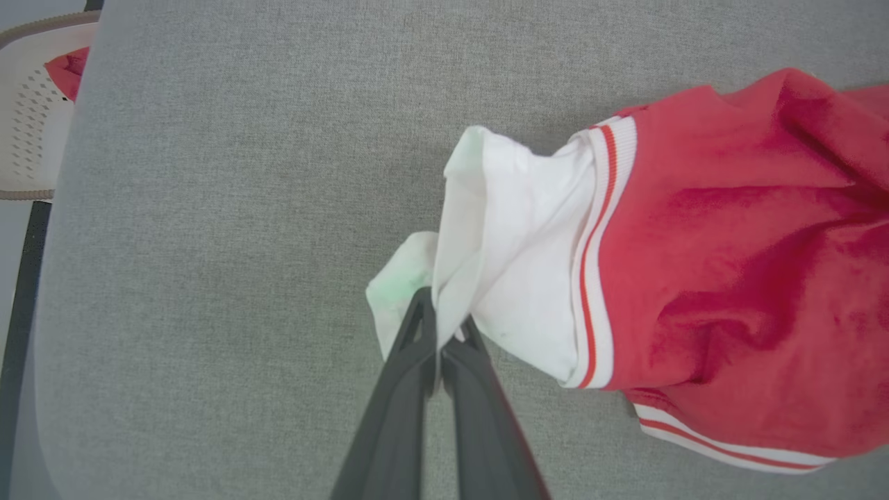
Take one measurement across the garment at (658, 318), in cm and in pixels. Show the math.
Actual span ≈ 15.6 cm
Edge pixels: (658, 101), (658, 437)
Span in the image = 437 - 101 = 336 px
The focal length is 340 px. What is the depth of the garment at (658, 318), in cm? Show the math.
Distance = focal length × actual span / span in the image = 340 × 15.6 / 336 = 15.8 cm
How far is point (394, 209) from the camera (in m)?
0.18
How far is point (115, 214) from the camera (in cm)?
18.3
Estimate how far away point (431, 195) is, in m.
0.18
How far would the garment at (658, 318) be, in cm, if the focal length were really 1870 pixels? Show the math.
Distance = focal length × actual span / span in the image = 1870 × 15.6 / 336 = 86.8 cm
